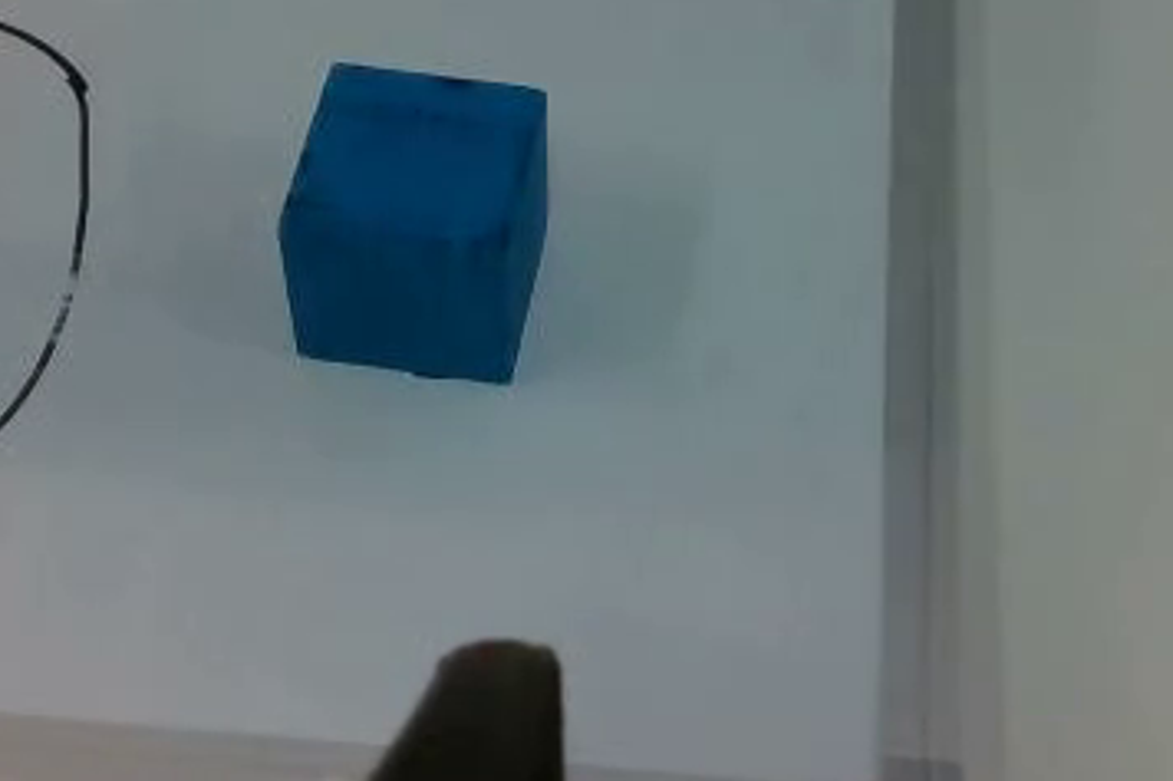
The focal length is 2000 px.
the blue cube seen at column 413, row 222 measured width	5.8 centimetres
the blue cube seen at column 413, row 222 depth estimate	41.7 centimetres
